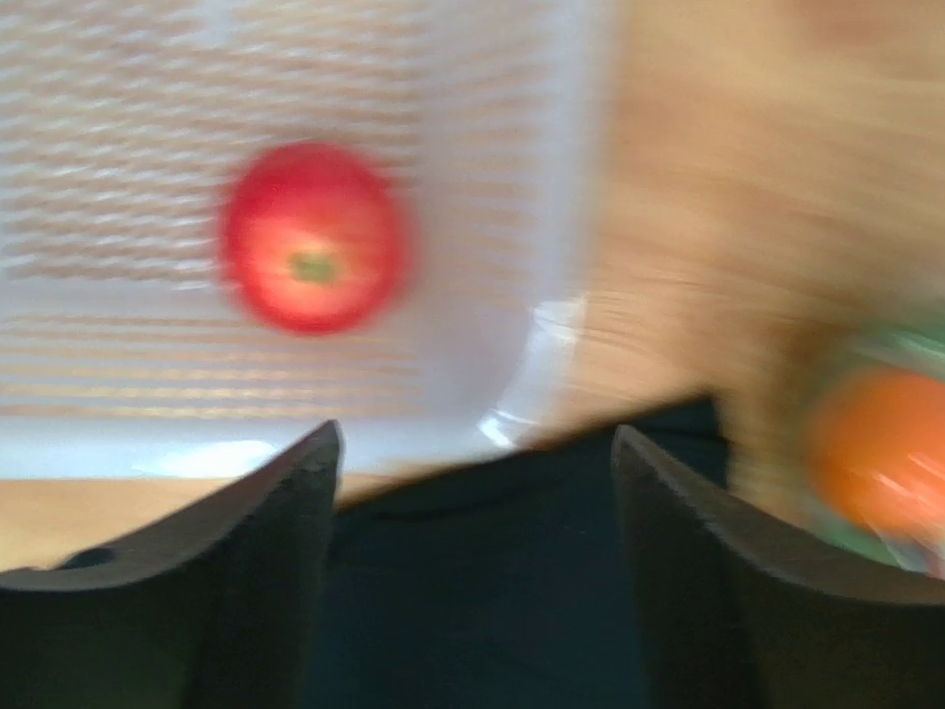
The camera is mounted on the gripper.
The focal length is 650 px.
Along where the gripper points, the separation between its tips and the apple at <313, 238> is 10.7 cm.
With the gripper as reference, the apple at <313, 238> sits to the left.
